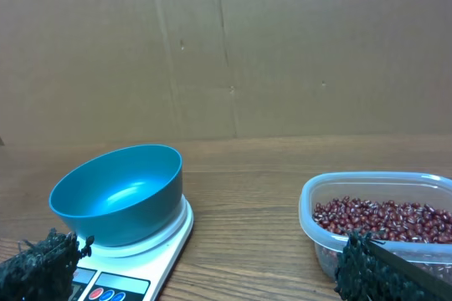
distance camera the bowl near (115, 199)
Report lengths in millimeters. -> 409 mm or so.
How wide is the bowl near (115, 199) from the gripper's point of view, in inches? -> I'd say 5.5 in.
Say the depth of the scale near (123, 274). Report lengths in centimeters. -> 30.4 cm.
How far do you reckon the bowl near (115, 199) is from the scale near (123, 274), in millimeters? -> roughly 132 mm
